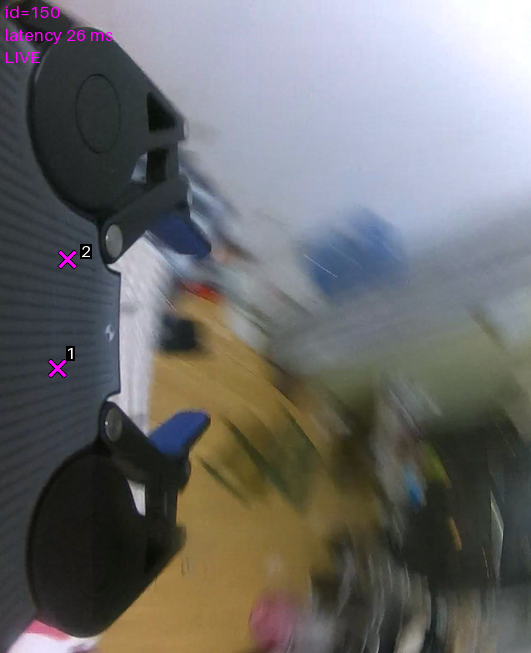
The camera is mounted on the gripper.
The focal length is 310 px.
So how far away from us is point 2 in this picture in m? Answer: 0.048
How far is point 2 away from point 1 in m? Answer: 0.020
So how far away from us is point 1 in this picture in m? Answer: 0.046
